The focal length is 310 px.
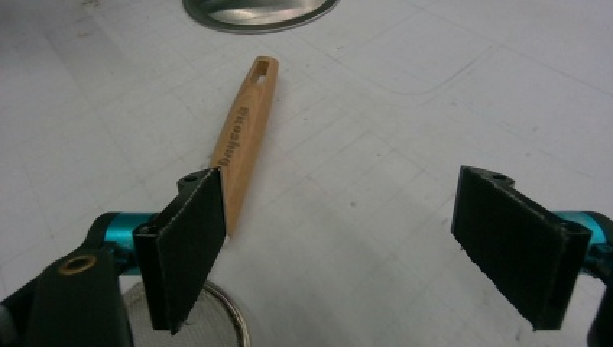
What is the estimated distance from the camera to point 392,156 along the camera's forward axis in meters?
0.171

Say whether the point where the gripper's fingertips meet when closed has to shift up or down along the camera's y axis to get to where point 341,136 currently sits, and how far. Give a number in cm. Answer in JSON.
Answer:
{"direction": "up", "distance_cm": 3.0}

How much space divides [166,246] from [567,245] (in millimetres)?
79

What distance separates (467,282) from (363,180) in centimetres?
6.6

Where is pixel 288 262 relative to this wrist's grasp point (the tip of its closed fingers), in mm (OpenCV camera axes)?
(-17, 31, 28)

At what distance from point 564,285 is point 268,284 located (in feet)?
0.338

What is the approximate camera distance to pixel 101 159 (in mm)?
182

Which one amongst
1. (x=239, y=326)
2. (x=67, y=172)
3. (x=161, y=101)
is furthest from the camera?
(x=161, y=101)

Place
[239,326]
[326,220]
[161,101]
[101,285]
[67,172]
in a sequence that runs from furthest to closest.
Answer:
[161,101], [67,172], [326,220], [239,326], [101,285]

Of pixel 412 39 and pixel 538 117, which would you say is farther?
pixel 412 39

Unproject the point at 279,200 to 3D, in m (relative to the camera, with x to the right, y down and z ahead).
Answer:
(-0.013, 0.013, 0.159)

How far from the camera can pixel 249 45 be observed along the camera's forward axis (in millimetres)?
241

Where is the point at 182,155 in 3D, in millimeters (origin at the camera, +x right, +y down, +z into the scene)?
(-71, -11, 180)

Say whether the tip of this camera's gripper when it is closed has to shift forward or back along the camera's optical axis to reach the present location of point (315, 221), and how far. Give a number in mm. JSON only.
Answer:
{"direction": "forward", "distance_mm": 39}

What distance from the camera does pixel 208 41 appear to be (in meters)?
0.247

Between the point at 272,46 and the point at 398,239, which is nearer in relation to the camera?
the point at 398,239

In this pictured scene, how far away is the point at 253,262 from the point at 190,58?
0.170 m

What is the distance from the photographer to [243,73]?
8.69 inches

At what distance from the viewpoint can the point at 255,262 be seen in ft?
0.465

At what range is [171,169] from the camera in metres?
0.174

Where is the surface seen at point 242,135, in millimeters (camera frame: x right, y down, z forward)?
(-33, -20, 162)

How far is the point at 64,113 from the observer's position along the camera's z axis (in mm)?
207

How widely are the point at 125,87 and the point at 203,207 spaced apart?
0.600 feet

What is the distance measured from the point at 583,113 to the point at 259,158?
18.8cm

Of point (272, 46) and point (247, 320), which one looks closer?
point (247, 320)

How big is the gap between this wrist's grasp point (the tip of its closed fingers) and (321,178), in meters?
0.054

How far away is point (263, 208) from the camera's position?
0.515 feet
